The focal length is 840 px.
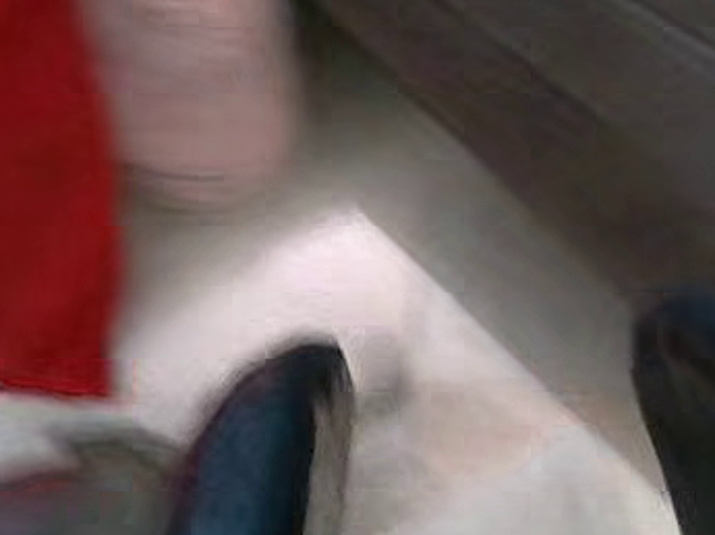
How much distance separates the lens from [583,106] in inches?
12.09

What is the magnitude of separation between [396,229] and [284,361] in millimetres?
601

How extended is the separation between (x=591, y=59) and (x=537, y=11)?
0.083 feet

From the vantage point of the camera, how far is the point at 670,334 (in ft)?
0.278

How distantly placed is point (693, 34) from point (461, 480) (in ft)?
1.516

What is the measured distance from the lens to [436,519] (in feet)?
2.152

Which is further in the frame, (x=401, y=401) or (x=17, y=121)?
(x=401, y=401)

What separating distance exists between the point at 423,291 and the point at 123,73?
0.327 m

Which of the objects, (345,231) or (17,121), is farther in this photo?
(345,231)

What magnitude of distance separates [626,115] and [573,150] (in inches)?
1.38

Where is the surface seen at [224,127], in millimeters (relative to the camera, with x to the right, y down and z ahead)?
(-78, -81, 495)

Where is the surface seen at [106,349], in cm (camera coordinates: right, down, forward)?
(-19.5, 6.5, 65.0)

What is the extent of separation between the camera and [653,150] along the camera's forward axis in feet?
0.987

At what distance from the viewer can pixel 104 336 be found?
2.114 feet

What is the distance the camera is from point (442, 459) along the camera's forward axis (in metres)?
0.660

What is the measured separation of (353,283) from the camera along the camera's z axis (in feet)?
2.216

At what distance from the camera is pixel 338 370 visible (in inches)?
3.57

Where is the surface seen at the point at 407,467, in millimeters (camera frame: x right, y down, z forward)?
(40, 162, 660)

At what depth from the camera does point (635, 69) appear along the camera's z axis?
0.286m

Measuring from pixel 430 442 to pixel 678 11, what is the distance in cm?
45.6
